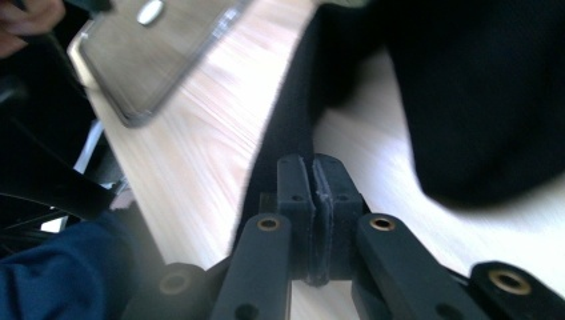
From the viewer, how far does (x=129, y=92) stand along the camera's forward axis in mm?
289

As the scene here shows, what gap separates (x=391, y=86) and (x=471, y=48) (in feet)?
0.124

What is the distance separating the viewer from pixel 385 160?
0.444ft

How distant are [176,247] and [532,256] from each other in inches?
6.78

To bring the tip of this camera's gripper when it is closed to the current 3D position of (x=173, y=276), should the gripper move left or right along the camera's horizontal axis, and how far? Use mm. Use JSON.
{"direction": "left", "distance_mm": 30}

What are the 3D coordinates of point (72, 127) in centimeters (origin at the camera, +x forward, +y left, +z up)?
(129.8, 94.6, 14.2)

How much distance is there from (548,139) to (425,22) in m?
0.081

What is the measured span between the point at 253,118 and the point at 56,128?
4.703 feet

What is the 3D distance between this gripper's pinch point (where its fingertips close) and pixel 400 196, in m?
0.046

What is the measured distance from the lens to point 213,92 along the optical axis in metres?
0.223

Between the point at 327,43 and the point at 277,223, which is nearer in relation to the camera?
the point at 277,223

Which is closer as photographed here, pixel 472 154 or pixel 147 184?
pixel 472 154

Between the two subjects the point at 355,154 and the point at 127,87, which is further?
the point at 127,87

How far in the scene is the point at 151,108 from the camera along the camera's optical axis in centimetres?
25.1

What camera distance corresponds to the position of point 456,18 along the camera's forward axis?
14.2 cm

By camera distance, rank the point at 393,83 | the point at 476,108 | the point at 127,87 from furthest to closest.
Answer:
the point at 127,87, the point at 393,83, the point at 476,108

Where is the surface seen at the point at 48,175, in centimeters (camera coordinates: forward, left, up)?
(43.7, 35.5, -2.5)

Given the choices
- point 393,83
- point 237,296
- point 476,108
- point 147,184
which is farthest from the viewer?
point 147,184

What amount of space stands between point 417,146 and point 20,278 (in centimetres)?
33.7

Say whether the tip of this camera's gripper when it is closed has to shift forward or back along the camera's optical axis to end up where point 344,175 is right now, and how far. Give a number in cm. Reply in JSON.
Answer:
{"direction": "back", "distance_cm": 2.3}

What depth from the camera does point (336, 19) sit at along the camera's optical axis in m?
0.158

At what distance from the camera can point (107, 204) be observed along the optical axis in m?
0.513

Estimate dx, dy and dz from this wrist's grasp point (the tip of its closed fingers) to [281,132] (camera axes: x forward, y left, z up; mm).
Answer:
(19, 9, 18)

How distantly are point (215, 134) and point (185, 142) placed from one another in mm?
28

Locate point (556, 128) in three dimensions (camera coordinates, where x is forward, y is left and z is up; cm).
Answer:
(10.7, -10.3, 1.1)

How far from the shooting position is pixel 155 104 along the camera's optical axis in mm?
251

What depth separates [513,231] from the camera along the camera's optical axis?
0.334ft
